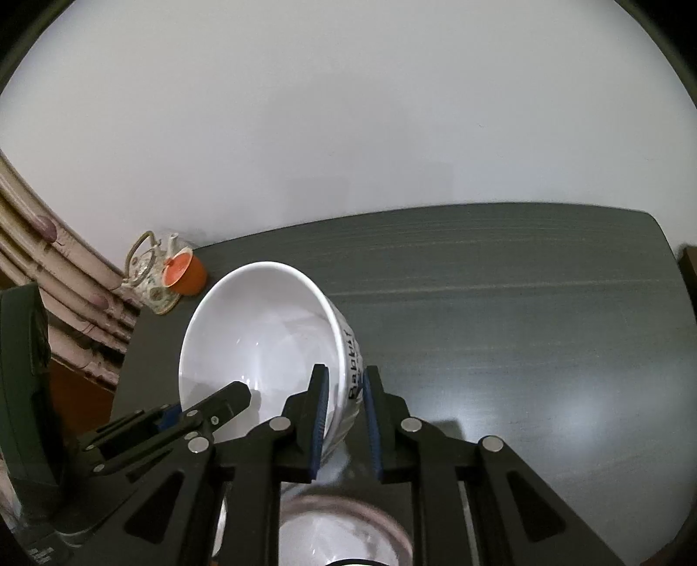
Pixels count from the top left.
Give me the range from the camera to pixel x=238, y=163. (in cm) 36.4 cm
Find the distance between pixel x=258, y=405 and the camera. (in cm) 17.4 cm
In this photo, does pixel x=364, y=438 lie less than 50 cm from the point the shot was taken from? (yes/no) Yes
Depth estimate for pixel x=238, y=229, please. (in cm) 50.1 cm
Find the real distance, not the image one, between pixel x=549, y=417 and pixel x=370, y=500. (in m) 0.206 m
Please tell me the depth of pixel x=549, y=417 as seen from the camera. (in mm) 197 mm
